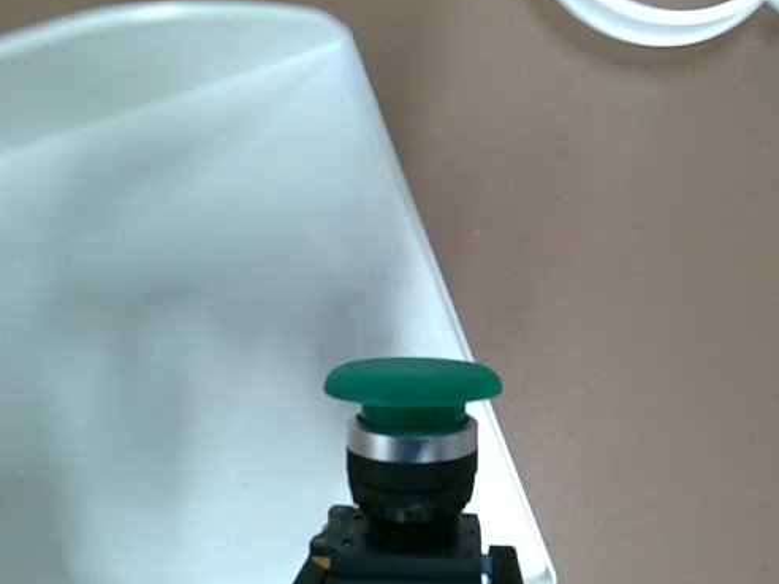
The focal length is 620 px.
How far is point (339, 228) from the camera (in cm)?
28.2
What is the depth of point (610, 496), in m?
0.345
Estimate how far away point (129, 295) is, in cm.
27.7
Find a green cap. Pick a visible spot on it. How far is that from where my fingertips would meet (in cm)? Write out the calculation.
Where the fingertips would meet: pixel (418, 581), depth: about 16.4 cm
Green cap: pixel (412, 383), depth: about 13.4 cm
Forward = object depth - fingertip depth = 13.4 - 16.4 = -3.0 cm
Right of the fingertips: about 0.1 cm
Down from the fingertips: about -5.4 cm
Distance = sqrt(forward^2 + right^2 + down^2) = sqrt((-3.0)^2 + 0.1^2 + (-5.4)^2) = 6.2 cm
